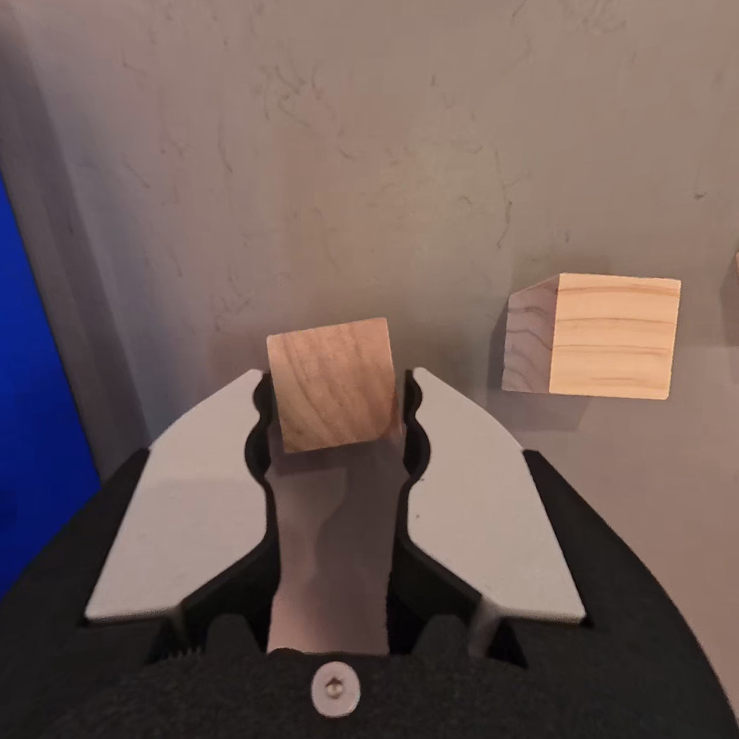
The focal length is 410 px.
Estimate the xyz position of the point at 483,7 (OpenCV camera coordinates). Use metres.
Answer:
(0.043, -0.138, 0.177)

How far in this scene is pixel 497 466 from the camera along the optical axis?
0.290ft

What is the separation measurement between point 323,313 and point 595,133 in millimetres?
129

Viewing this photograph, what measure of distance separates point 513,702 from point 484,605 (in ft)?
0.049

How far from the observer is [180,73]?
0.548 feet

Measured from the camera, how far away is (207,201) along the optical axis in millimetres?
167

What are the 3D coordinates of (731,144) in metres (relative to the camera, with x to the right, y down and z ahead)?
(0.143, -0.087, 0.184)

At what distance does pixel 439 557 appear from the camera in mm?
67

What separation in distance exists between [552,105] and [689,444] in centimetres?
15.0

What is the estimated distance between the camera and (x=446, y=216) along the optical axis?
0.572 ft

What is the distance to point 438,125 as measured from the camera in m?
0.175

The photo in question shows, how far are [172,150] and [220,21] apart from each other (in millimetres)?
52

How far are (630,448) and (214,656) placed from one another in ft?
0.601

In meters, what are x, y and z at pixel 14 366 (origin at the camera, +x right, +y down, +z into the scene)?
(-0.118, 0.000, 0.128)

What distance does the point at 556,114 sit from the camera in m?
0.179

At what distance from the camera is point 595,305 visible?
0.454 feet

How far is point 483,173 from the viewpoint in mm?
176
